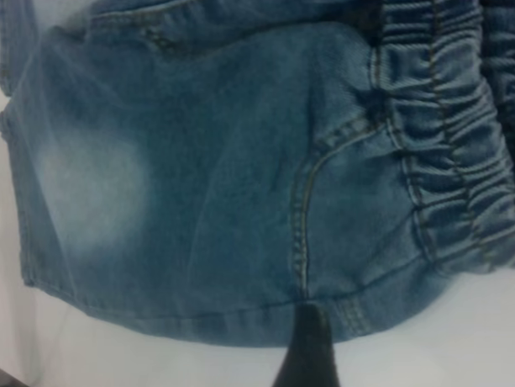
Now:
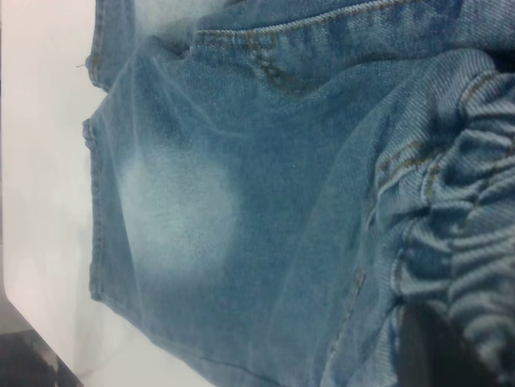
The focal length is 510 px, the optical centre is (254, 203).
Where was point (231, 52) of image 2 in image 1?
[123, 31]
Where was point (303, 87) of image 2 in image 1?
[188, 51]
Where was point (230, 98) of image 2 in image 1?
[128, 74]
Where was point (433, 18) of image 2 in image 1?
out of view
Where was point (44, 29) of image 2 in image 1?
out of view
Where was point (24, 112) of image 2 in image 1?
out of view
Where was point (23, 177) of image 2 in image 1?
out of view
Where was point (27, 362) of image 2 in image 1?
out of view
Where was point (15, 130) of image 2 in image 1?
out of view
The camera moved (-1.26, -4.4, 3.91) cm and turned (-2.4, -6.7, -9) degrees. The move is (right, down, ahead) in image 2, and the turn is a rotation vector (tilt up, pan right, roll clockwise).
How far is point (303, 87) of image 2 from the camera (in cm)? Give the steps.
Same point in image 1: (188, 51)
Lens distortion: small
With the camera's turn undone = (188, 51) rotated by (2.4, 6.7, 9) degrees = (274, 25)
Disparity in y = 25 − 87 = -62 px
Pixels from centre = 25 − 203 = -178 px
Depth = (focal length × move down − pixels from centre × move ahead) / disparity = (510 × (-4.4) − (-178) × 3.91) / (-62) = (-2244 − (-695.98)) / (-62) = -1548.02 / (-62) = 25.0 cm
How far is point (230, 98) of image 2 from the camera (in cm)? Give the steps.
Same point in image 1: (128, 74)
Lens distortion: small
With the camera's turn undone = (128, 74) rotated by (2.4, 6.7, 9) degrees = (211, 40)
Disparity in y = 40 − 98 = -58 px
Pixels from centre = 40 − 203 = -163 px
Depth = (focal length × move down − pixels from centre × move ahead) / disparity = (510 × (-4.4) − (-163) × 3.91) / (-58) = (-2244 − (-637.33)) / (-58) = -1606.67 / (-58) = 27.7 cm
